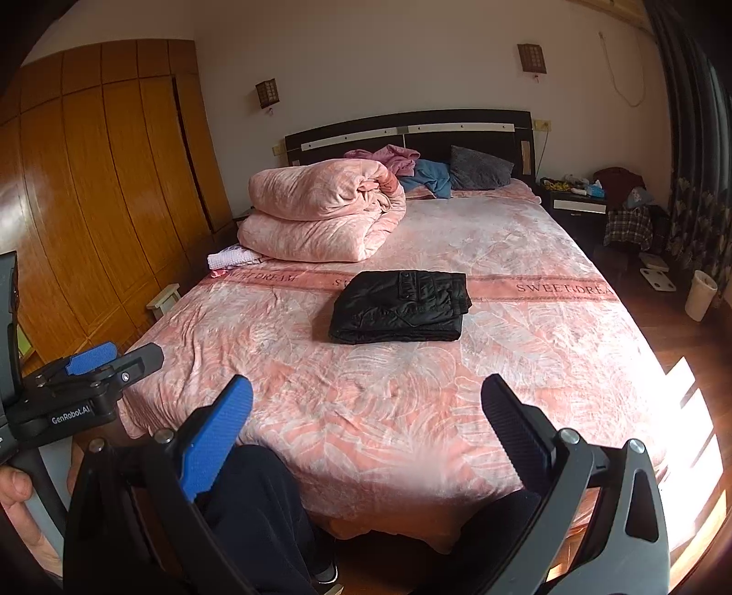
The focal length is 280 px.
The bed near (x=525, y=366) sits 514 mm from the camera.
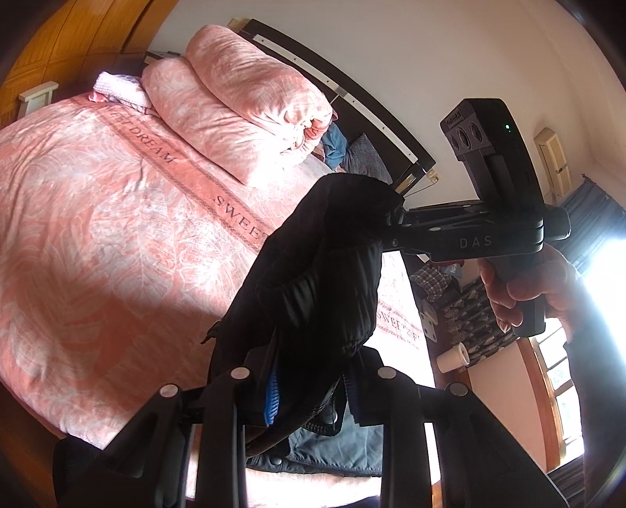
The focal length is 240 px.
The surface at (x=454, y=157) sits 1704 mm from the camera.
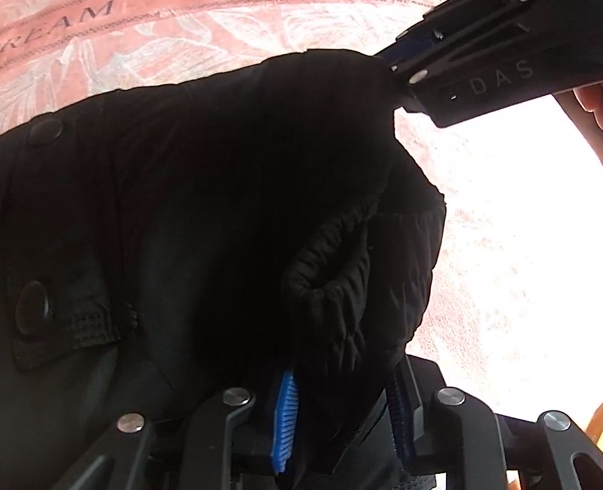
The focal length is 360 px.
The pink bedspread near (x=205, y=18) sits 302 mm from the camera.
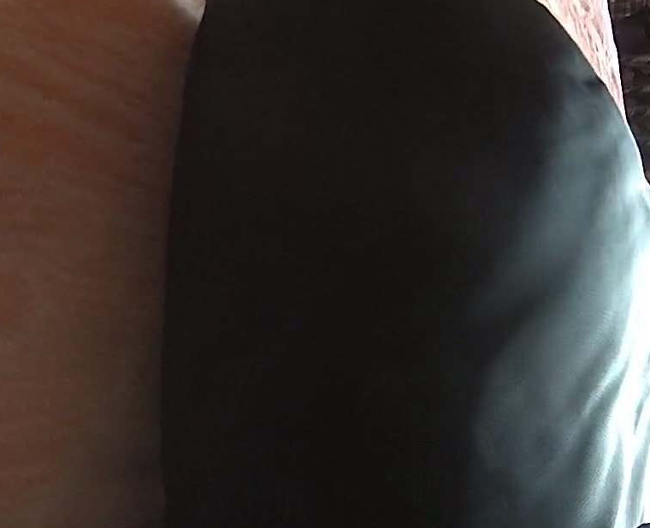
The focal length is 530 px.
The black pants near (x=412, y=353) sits 74 mm from the camera.
